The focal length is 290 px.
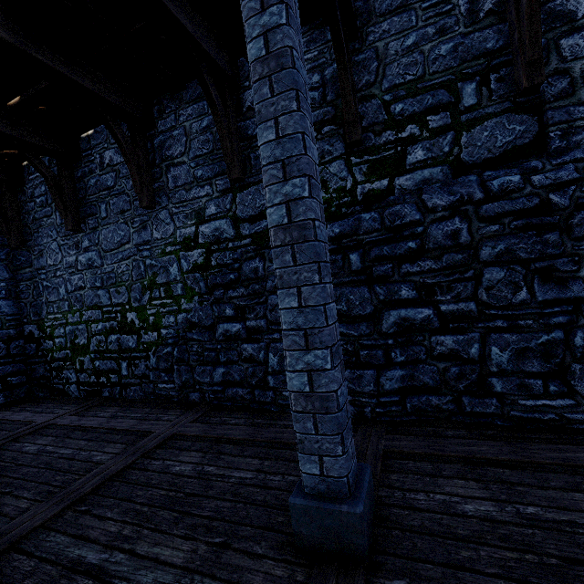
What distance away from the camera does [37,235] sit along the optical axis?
7.35 metres

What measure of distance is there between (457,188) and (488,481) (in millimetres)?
3262

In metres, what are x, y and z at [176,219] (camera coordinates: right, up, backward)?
(-2.26, 1.42, -5.71)

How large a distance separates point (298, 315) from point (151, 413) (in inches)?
183

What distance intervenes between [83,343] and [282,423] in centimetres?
555

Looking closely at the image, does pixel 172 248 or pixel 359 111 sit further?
pixel 172 248

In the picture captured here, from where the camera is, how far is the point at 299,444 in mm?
2164

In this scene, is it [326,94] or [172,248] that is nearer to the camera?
[326,94]

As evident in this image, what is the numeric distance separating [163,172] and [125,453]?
4.91 meters

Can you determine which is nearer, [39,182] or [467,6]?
[467,6]

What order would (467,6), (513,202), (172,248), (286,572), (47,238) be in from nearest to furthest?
(286,572) < (513,202) < (467,6) < (172,248) < (47,238)

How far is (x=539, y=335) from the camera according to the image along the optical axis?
125 inches

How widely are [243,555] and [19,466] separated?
12.6 ft

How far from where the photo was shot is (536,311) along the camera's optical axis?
10.6 feet

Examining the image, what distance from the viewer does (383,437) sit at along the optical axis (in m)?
3.45

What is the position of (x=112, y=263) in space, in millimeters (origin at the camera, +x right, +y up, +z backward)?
(-3943, 632, -6422)

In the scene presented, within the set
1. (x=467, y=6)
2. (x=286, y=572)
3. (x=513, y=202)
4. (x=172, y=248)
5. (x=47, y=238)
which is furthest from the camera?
(x=47, y=238)

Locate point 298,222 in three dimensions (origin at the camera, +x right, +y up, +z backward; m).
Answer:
(0.05, 0.50, -2.07)

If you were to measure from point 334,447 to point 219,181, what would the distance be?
4.77 meters

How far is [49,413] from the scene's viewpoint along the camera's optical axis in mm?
6066

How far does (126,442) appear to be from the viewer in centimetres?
431

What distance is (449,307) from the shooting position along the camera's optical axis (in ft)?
11.9

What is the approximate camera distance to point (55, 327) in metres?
7.29
